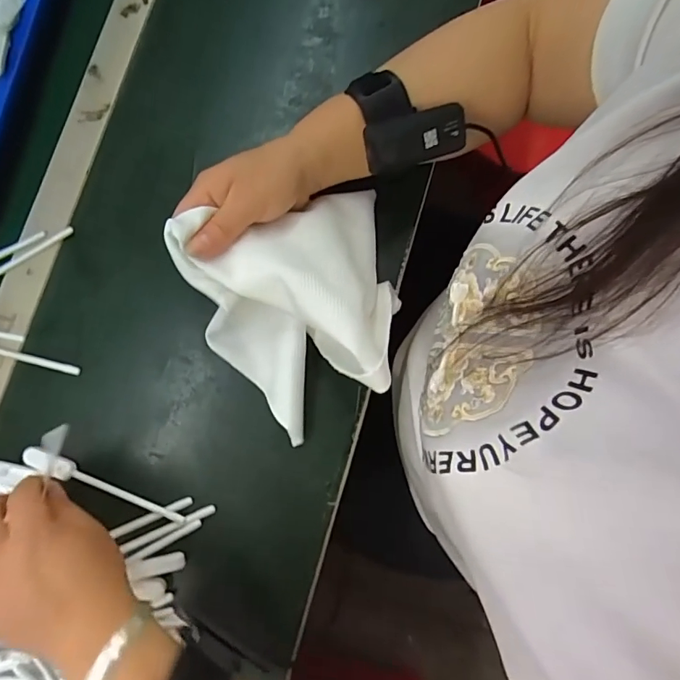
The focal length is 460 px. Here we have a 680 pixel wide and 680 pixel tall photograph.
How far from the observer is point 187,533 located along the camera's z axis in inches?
14.30

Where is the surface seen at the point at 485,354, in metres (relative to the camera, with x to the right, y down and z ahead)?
(0.089, 0.008, 0.306)

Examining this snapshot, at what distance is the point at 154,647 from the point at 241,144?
1.254 feet

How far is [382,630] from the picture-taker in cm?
111.2

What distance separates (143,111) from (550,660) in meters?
0.465

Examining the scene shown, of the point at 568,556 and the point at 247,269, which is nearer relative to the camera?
the point at 568,556

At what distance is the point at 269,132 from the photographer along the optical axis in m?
0.402

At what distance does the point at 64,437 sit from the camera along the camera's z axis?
36.8 centimetres

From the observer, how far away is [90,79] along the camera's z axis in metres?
0.400

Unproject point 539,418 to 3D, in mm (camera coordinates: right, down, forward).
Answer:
(102, 39, 261)

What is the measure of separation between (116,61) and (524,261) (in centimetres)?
40.1

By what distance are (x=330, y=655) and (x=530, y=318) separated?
1070 millimetres

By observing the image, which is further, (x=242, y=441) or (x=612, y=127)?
(x=242, y=441)

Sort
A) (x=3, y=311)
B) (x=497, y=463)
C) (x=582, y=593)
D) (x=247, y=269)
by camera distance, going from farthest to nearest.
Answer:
(x=3, y=311)
(x=247, y=269)
(x=497, y=463)
(x=582, y=593)

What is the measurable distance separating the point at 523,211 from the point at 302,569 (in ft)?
0.992

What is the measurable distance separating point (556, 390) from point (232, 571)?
0.269 metres

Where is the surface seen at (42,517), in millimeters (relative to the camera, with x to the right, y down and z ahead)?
(-191, 113, 287)

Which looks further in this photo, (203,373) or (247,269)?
(203,373)

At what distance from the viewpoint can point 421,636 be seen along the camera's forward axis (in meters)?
1.122

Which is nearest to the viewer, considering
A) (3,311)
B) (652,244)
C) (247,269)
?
(652,244)

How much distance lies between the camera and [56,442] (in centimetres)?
36.6

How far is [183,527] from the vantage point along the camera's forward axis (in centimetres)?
36.4

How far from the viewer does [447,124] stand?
12.43 inches
